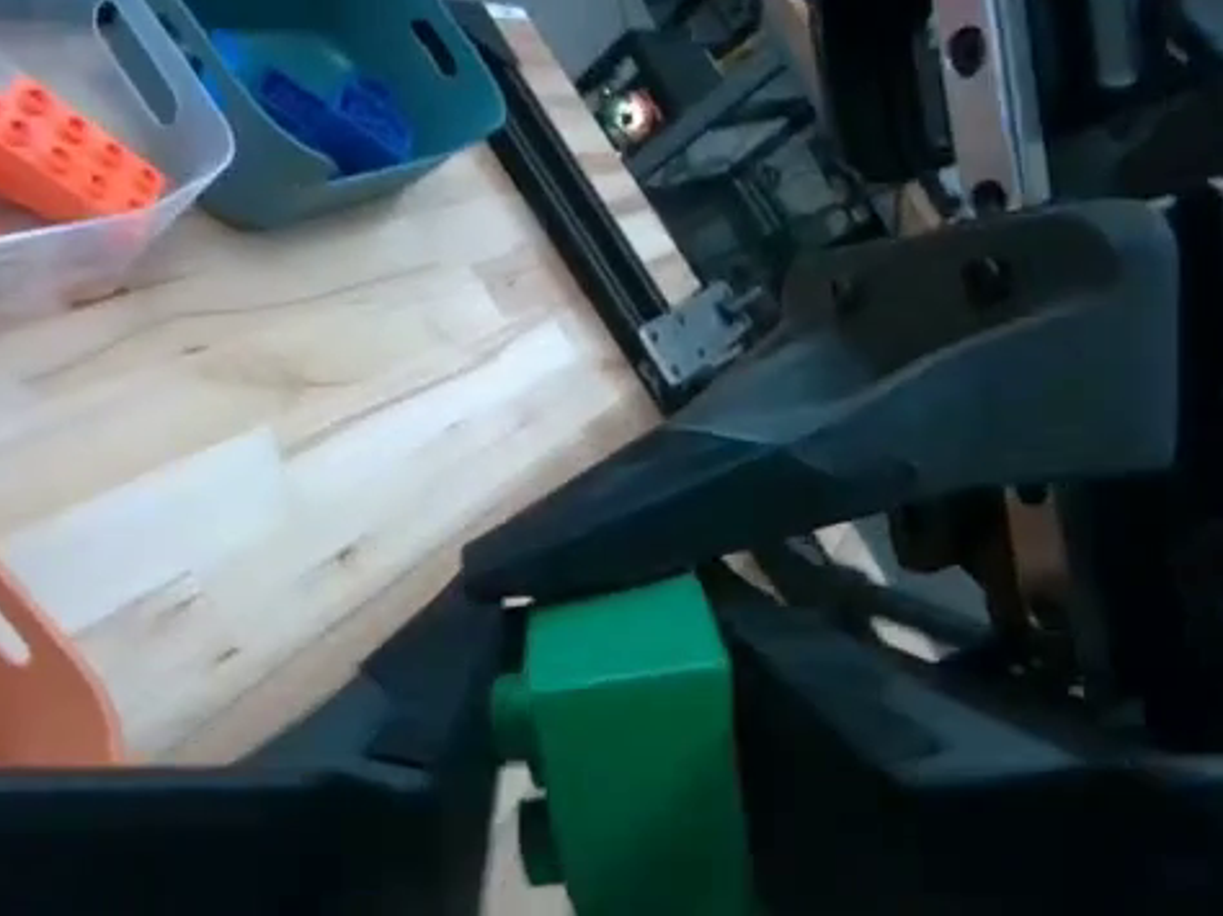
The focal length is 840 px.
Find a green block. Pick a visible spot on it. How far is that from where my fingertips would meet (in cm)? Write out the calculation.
Where the fingertips would meet: at (590, 607), depth: about 11.0 cm
Green block: at (617, 705), depth: about 7.7 cm
Ahead = object depth - fingertip depth = 7.7 - 11.0 = -3.3 cm
Right of the fingertips: about -0.1 cm
Down from the fingertips: about 0.3 cm
Straight-line distance = sqrt(ahead^2 + right^2 + down^2) = sqrt((-3.3)^2 + (-0.1)^2 + 0.3^2) = 3.3 cm
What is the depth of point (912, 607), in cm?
62.7
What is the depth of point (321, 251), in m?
0.47
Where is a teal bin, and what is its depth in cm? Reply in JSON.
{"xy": [331, 34], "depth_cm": 54.3}
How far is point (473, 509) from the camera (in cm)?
46.8
